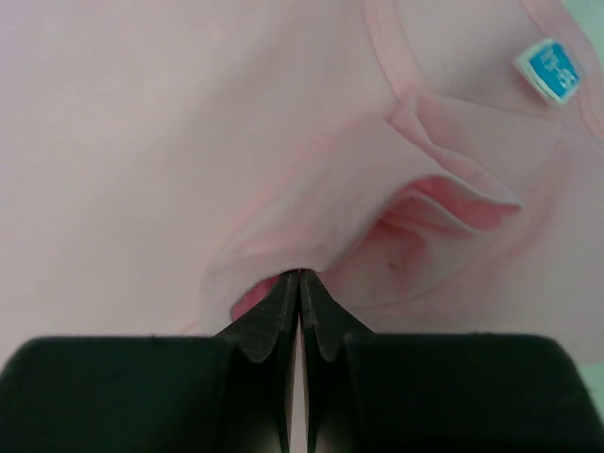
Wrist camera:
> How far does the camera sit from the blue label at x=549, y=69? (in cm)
approximately 17.3 cm
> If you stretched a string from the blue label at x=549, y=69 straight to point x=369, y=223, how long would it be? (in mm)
approximately 111 mm
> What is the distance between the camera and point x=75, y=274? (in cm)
approximately 17.5 cm
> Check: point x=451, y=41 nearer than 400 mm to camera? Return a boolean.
true
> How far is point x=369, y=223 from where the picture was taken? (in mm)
approximately 185 mm
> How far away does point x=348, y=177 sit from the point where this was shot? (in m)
approximately 0.188 m
